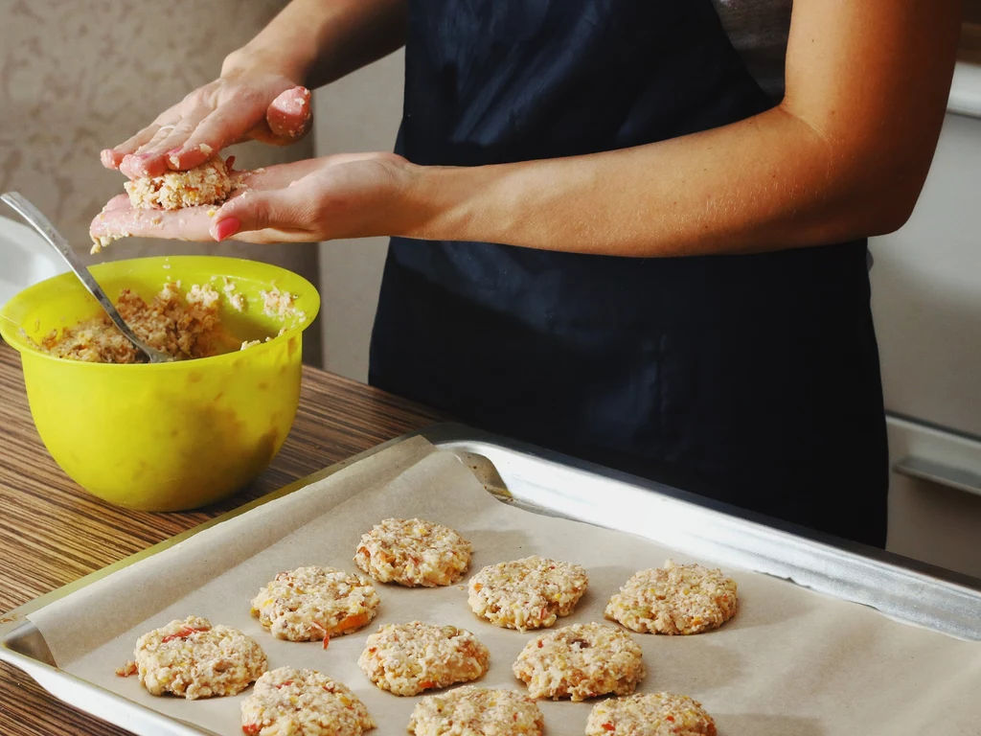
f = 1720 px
Determine the length of the round oatmeal cookie @ x=674, y=600. Roughly is fine. Write numbers in words. Answer: Seventy millimetres.
